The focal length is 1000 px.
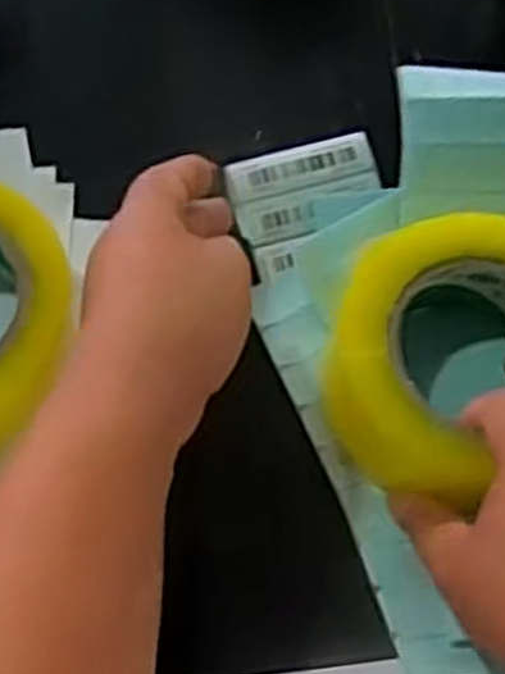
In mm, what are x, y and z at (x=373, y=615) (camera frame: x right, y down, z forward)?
(56, 128, 457)

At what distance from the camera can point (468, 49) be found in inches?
23.46

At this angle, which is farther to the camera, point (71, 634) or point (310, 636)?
point (310, 636)

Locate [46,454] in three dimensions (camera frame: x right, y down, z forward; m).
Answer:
(-0.069, 0.039, 0.329)

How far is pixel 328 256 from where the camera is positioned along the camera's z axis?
1.726ft

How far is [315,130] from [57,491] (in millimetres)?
306

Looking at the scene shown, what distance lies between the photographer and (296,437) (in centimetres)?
49.0

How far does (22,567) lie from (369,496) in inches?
8.53

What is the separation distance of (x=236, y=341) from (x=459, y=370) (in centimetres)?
16.2

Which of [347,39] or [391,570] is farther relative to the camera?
[347,39]

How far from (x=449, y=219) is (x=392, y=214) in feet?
0.22

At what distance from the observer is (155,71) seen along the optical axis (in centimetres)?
58.2

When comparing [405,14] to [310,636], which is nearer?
[310,636]

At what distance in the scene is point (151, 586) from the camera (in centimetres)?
34.2

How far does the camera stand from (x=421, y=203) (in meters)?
0.53

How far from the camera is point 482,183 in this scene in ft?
1.76

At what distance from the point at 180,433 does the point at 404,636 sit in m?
0.17

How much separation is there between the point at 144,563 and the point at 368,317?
0.17 metres

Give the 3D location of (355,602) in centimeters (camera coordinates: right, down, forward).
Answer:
(4.8, 12.3, 46.0)

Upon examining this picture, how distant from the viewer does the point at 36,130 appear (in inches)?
21.72

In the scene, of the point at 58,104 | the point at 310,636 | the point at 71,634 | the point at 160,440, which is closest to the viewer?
the point at 71,634

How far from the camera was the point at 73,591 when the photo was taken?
0.31 meters

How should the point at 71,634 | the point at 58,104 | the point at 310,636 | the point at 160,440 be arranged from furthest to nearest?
1. the point at 58,104
2. the point at 310,636
3. the point at 160,440
4. the point at 71,634
